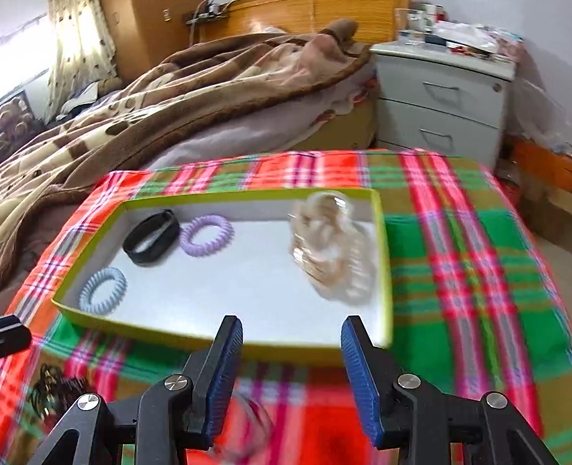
The camera is separated from the spot at pixel (x=356, y=342) by 3.8 in.
The camera is separated from the spot at pixel (x=116, y=16) by 60.2 in.
The camera is separated from the spot at pixel (x=297, y=199) by 10.9 in.
The camera is separated from the spot at pixel (x=427, y=186) by 11.7 in.
The camera is separated from the spot at pixel (x=84, y=344) by 8.2 in.
The camera is separated from the spot at pixel (x=210, y=364) by 3.4 in.
Measured from the camera, the spot at pixel (x=352, y=53) is 30.8 in away.
